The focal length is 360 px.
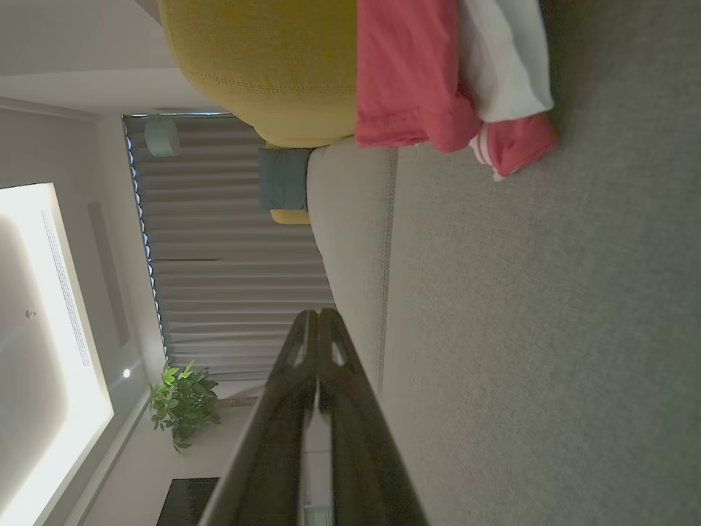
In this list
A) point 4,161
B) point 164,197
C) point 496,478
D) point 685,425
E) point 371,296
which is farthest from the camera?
point 164,197

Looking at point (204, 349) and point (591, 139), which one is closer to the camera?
point (591, 139)

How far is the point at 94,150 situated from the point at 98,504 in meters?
3.04

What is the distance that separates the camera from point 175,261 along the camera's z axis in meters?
3.71

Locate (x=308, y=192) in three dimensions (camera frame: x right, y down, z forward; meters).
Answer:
(-0.276, -0.455, 2.365)

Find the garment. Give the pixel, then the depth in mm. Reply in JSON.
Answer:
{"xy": [410, 72], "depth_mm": 196}

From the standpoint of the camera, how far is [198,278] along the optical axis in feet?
12.45

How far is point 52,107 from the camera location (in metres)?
2.52

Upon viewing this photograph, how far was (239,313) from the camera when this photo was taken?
3961mm

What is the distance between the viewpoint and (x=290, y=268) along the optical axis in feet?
12.94

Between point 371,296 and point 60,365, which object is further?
point 60,365

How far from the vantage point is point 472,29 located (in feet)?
0.52

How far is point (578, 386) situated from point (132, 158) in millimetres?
4034

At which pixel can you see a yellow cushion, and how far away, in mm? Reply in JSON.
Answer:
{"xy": [270, 66], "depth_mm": 491}

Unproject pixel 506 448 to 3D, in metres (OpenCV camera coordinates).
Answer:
(0.084, 0.100, 0.194)

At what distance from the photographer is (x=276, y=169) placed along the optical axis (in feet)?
9.18

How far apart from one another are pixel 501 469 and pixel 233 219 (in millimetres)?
3806

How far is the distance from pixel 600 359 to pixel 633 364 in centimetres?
1.3

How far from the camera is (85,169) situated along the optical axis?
300.3cm
